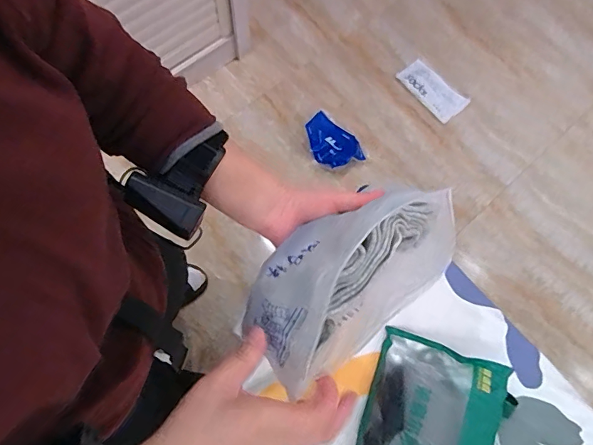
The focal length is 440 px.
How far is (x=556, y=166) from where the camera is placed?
1.512m

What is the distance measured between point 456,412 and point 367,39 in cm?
145.1

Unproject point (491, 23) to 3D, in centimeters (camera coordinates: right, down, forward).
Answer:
(77.8, -79.6, 175.1)

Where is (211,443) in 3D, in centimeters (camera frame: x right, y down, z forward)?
(-5.4, 14.0, 27.7)

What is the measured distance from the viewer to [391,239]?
0.361m

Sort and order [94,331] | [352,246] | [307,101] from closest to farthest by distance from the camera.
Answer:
[94,331] < [352,246] < [307,101]

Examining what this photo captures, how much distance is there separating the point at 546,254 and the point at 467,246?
0.242 metres

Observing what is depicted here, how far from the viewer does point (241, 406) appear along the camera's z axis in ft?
0.939

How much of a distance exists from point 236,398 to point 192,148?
207mm

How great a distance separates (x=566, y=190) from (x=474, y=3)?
0.865m

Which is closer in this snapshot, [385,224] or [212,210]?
[385,224]

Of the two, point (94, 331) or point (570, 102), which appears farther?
point (570, 102)

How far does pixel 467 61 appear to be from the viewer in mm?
1658

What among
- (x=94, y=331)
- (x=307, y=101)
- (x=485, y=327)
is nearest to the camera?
(x=94, y=331)

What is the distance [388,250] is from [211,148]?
0.574ft

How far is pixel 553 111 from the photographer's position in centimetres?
159.4

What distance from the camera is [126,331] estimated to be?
0.374 metres

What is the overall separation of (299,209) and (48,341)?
23.6 centimetres

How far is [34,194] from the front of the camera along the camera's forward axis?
21.5cm

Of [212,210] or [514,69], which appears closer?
[212,210]

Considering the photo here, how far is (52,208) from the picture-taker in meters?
0.227

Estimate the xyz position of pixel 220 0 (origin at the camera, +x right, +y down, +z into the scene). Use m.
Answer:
(-0.243, -0.712, 1.408)

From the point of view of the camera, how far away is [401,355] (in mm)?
662
